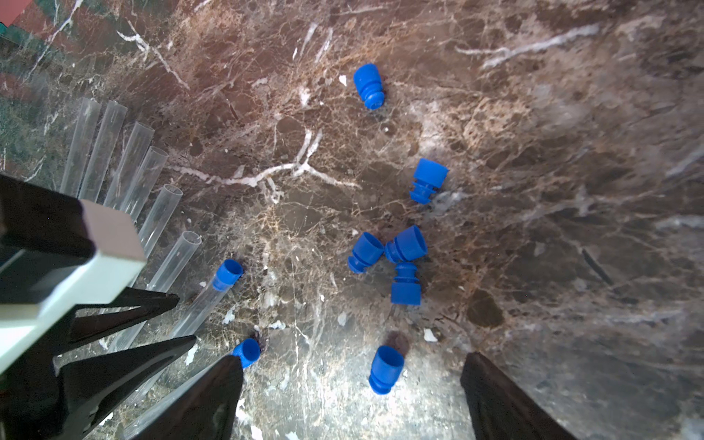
Input: How much distance separates the camera from the loose stopper @ x=386, y=370? Measure in centimeters. Round it. Answer in JSON.
Output: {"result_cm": 13}
Input: Quick one: is the loose stopper @ x=386, y=370 under 3cm wide? Answer in JSON.
Output: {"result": true}
